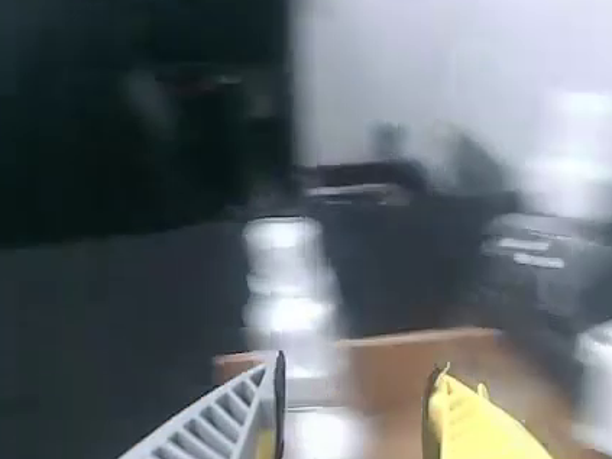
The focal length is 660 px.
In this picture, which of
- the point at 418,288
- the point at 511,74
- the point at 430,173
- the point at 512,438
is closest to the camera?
the point at 512,438

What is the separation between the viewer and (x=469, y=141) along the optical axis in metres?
1.460

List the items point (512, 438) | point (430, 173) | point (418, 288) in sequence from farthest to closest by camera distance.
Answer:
point (430, 173), point (418, 288), point (512, 438)

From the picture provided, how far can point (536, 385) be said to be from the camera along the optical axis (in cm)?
35.5

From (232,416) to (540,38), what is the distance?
3.919 ft

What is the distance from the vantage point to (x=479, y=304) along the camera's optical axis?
465 mm

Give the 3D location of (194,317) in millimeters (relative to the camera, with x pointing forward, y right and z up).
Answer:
(445, -75, -59)

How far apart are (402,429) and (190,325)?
15.9 cm

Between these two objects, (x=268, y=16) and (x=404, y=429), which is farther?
(x=268, y=16)

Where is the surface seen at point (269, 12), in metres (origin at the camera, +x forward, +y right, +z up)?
(1.513, -0.081, 0.490)

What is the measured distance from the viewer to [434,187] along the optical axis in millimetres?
1648

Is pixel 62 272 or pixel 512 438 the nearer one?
pixel 512 438

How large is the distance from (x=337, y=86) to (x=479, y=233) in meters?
1.265

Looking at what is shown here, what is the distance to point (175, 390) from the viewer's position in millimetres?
390

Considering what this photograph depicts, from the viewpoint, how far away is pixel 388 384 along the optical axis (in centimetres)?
36.2

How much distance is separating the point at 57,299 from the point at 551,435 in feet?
1.074

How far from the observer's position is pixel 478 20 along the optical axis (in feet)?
4.390

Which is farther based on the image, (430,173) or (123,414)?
(430,173)

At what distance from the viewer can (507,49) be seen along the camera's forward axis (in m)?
1.261

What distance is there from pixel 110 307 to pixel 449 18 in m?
1.201

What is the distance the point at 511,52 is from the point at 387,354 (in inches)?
40.99

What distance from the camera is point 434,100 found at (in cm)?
157.0

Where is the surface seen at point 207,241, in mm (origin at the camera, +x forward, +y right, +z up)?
(522, -77, -9)
